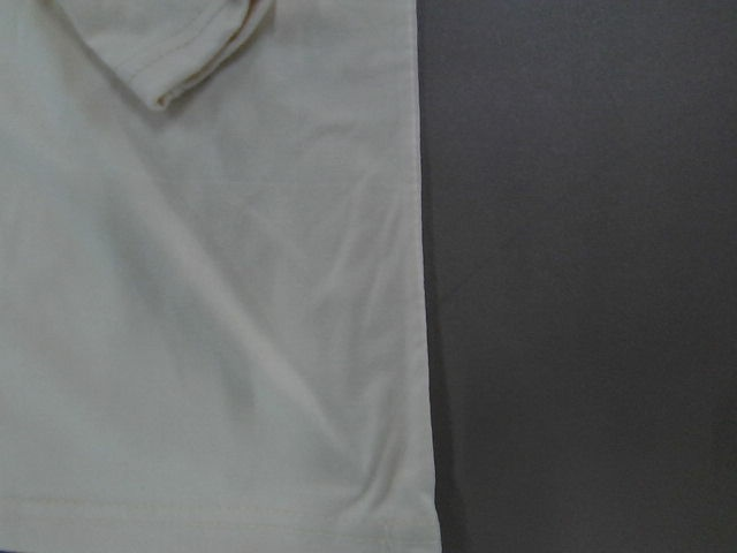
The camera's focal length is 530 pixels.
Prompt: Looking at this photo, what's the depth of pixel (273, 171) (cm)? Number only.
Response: 19.0

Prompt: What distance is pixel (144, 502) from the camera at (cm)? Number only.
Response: 19.4

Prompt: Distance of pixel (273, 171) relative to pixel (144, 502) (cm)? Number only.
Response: 13.0

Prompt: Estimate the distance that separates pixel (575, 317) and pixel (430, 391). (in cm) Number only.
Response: 5.5

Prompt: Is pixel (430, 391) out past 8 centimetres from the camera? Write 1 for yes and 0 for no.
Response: 1

